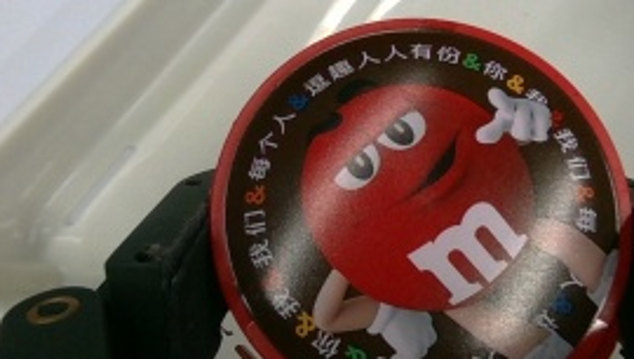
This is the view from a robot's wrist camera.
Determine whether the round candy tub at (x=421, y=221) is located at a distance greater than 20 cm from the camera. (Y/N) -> N
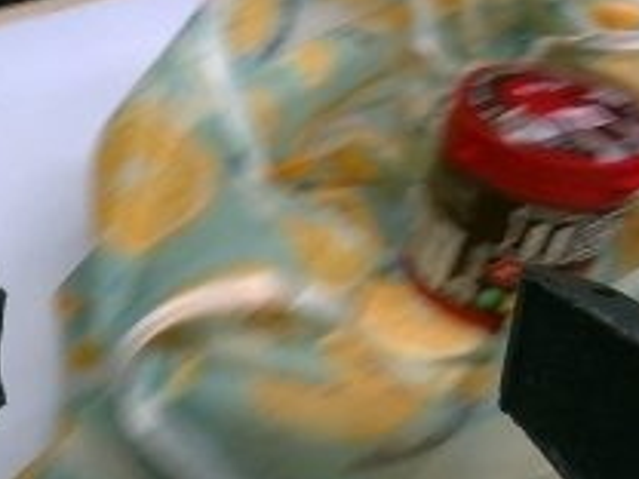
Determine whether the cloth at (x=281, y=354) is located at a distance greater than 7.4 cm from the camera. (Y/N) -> Y
